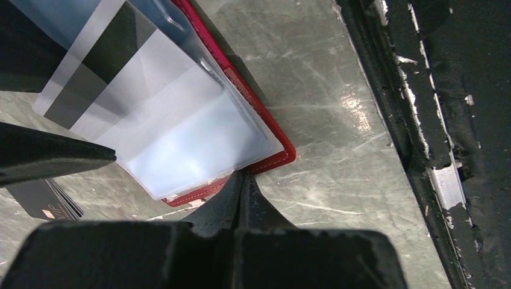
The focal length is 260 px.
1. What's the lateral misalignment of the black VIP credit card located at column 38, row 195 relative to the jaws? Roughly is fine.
180 mm left
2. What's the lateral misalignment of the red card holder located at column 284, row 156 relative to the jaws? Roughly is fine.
22 mm right
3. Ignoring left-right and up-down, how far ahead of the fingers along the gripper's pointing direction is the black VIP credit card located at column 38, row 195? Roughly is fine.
24 mm
